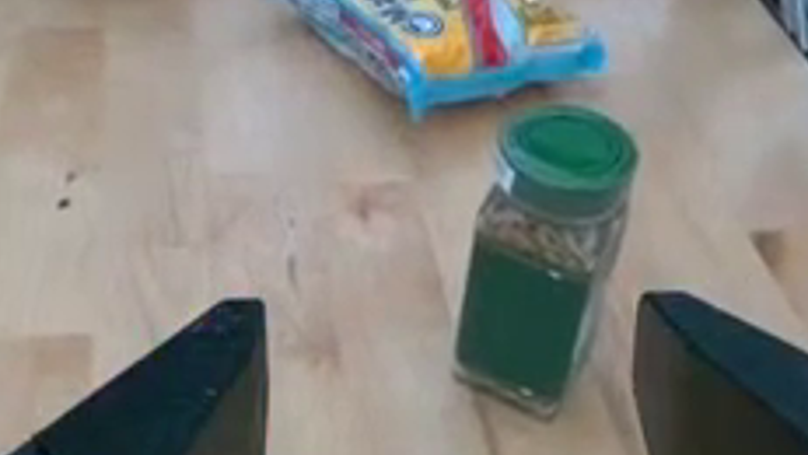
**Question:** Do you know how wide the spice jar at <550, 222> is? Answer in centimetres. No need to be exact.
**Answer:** 4 cm.

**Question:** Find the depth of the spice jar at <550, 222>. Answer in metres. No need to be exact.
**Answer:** 0.36 m.

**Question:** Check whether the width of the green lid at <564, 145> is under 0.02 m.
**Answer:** Nope.

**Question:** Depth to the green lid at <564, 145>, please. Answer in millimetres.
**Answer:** 364 mm.

